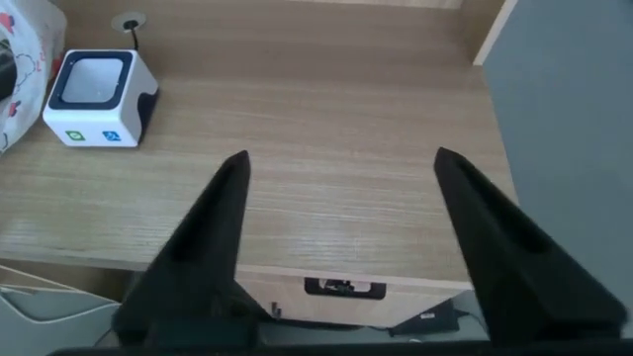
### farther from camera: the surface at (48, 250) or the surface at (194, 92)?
The surface at (194, 92)

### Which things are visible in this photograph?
The photograph shows a wooden desk, a small white device with a dark-framed square top, part of a patterned white item, some cables, a grey surface and two black gripper fingers.

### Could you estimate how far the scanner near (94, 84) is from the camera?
~0.399 m

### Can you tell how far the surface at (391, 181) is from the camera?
~0.405 m

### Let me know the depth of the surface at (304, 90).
~0.482 m

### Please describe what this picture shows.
The picture shows a view past two black gripper fingers onto a mostly clear, light wooden desk, with a white box-shaped device and part of a patterned white item towards the left.

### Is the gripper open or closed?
The gripper is open.

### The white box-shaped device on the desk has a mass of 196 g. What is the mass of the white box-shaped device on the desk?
The white box-shaped device has a mass of 196 g.

